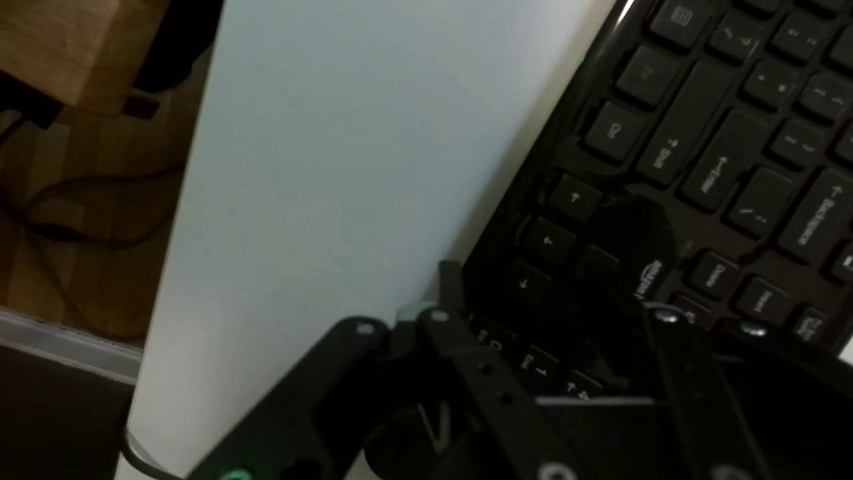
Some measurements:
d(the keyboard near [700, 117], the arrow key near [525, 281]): 3.5 in
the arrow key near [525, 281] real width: 0.7 in
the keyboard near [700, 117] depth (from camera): 7.1 in
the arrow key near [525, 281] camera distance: 7.5 in
